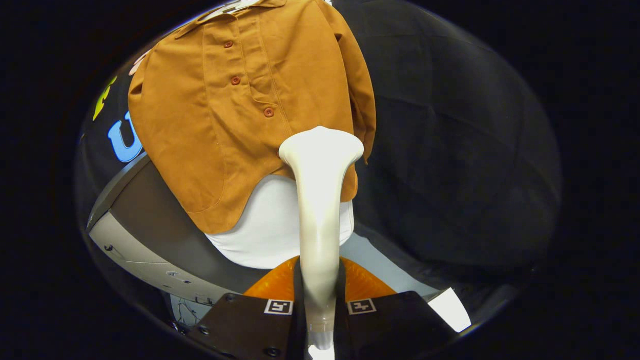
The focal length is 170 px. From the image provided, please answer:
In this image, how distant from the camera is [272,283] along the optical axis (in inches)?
3.45

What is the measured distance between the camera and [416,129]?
522mm

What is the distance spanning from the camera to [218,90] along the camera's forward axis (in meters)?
0.18

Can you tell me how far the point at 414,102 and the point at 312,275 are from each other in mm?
648

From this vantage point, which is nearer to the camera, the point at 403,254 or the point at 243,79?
the point at 243,79

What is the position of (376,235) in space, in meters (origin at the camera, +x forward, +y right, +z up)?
(0.874, 0.327, -0.364)

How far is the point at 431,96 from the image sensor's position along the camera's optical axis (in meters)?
0.40

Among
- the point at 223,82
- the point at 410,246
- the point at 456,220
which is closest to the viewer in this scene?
the point at 223,82

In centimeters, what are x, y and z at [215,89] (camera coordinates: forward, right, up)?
(17.5, -15.2, 15.5)

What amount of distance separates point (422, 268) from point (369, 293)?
93.2 cm

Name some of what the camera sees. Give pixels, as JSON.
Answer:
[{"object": "white form", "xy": [271, 227]}, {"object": "garment steamer", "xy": [320, 201]}, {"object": "brown shirt", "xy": [235, 114]}]

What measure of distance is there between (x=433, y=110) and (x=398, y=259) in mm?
905

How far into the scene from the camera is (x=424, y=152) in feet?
1.76

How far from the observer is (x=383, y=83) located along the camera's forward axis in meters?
0.55

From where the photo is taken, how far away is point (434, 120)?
1.438 ft

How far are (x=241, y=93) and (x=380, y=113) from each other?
61.1 cm

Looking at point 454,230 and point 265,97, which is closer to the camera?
point 265,97

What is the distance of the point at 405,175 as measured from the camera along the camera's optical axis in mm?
655
